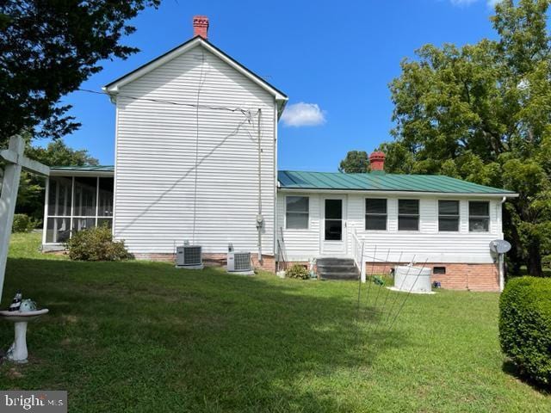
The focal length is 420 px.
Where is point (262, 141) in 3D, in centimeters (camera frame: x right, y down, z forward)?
(-48, -235, 1512)

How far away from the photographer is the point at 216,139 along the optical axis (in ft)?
49.0

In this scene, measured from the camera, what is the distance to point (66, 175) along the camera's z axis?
14797 mm

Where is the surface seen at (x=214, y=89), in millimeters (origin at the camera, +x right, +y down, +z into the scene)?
(-2181, -4223, 15055)

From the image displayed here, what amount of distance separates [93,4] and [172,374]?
5.64 metres

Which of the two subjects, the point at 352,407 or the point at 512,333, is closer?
the point at 352,407

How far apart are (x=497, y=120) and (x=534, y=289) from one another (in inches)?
820

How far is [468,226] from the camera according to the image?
51.8 ft

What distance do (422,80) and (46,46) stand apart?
24116 mm

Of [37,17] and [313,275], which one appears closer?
[37,17]

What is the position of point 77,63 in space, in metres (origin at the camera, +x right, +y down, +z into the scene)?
(-3.18, -2.31, 6.74)

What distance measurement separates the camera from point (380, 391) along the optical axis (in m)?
4.08

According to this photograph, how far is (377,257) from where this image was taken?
1528cm

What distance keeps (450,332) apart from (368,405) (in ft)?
11.9

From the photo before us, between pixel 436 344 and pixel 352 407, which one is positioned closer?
pixel 352 407

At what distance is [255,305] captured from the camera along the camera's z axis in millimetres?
7852

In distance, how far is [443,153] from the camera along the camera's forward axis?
24562 mm

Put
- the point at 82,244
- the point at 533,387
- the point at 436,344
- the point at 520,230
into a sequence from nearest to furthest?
1. the point at 533,387
2. the point at 436,344
3. the point at 82,244
4. the point at 520,230

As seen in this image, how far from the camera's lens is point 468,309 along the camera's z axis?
955 cm

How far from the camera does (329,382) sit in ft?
13.8

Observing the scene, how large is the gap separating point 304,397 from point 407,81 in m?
27.8

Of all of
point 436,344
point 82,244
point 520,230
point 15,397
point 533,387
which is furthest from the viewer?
point 520,230

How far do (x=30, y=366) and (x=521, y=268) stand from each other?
31784 mm
